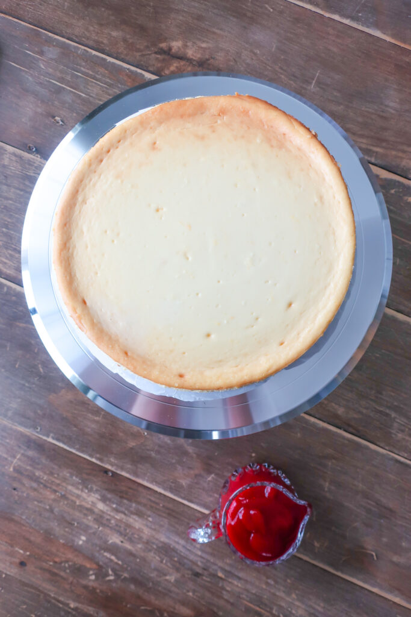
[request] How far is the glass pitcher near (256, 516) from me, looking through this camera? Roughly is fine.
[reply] 48 centimeters
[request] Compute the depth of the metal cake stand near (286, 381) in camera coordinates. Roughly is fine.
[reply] 45 centimeters
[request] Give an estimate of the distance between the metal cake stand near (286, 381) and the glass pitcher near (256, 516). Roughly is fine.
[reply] 12 centimeters
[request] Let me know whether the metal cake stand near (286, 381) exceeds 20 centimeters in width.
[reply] Yep
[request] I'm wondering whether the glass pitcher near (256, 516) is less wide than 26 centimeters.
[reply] Yep
